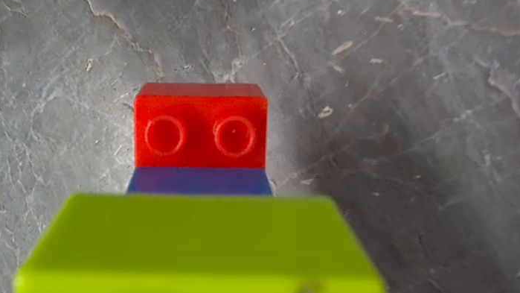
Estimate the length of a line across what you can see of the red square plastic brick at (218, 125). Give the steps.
True size ≈ 3.1 cm
Edge pixels: (134, 125), (266, 126)
Size in pixels = √((266 − 134)² + (126 − 125)²) = 132 px
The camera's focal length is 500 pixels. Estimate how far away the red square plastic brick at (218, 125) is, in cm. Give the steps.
Distance from the camera = focal length × true size / size in pixels = 500 × 3.1 / 132 = 11.7 cm
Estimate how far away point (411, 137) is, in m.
0.160
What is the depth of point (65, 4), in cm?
22.5
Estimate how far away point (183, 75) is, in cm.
19.6
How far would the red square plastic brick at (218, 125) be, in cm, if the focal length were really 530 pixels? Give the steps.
Distance from the camera = focal length × true size / size in pixels = 530 × 3.1 / 132 = 12.4 cm
